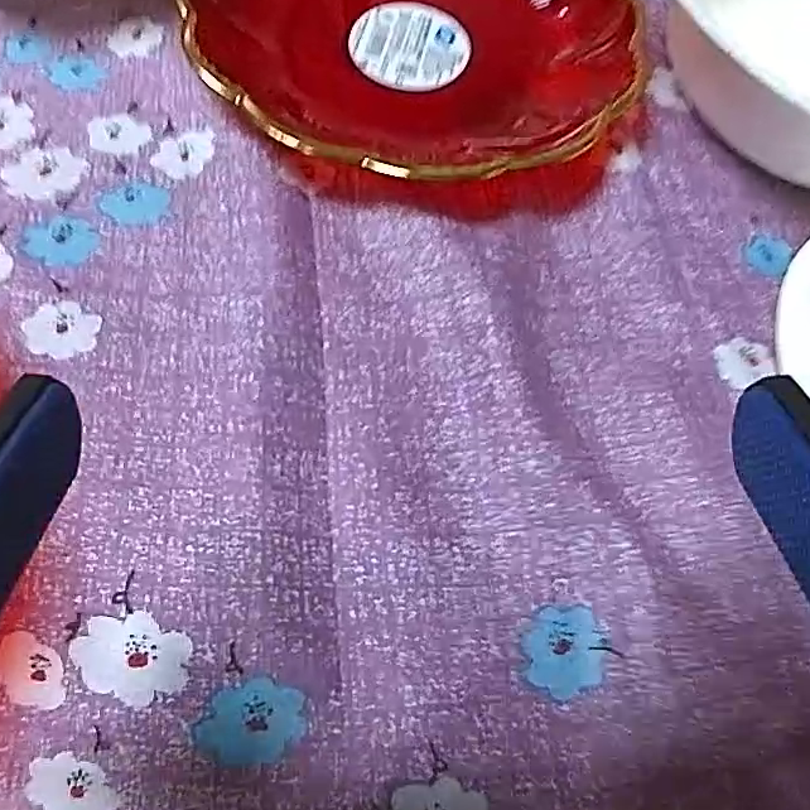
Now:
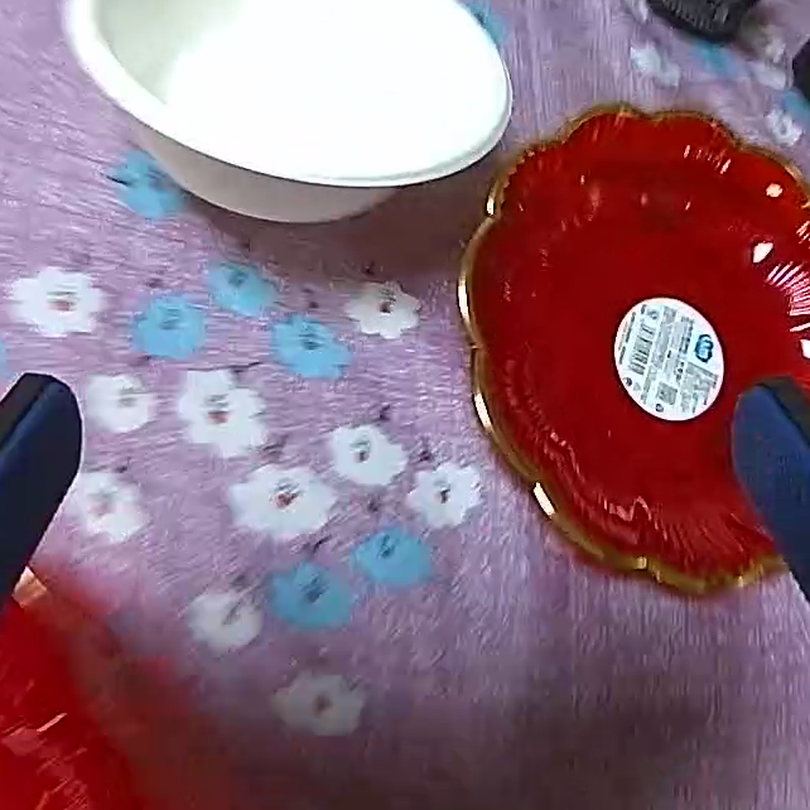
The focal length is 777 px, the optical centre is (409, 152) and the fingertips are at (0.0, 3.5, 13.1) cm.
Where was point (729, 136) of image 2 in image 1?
out of view
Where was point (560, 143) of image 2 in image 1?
out of view
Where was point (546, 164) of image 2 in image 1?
out of view
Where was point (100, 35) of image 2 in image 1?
out of view
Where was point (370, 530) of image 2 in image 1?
[115, 185]
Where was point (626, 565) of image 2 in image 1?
[372, 188]
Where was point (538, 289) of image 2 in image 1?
[263, 3]
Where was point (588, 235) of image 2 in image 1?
out of view
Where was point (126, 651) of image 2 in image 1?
out of view
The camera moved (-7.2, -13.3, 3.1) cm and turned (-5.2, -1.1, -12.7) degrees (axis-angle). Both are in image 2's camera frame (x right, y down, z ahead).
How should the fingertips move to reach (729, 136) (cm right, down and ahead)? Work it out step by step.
In image 1: out of view, so can't triangulate
Depth ≈ 26.8 cm
Right of the camera ≈ 11.8 cm
Down from the camera ≈ -0.6 cm
Offset = (right, down, depth) - fingertips = (11.8, -0.6, 26.8) - (0.0, 3.5, 13.1) = (11.8, -4.1, 13.7) cm
Between the fingers? no
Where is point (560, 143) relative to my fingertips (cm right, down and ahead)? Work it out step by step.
In image 1: out of view, so can't triangulate
Depth ≈ 24.9 cm
Right of the camera = (x - centre x) · depth / focal length = (560 - 409) · 24.9 / 777 = 4.8 cm
Down from the camera = (y - centre y) · depth / focal length = (143 - 152) · 24.9 / 777 = -0.3 cm
Offset = (right, down, depth) - fingertips = (4.8, -0.3, 24.9) - (0.0, 3.5, 13.1) = (4.8, -3.8, 11.8) cm
Between the fingers? no
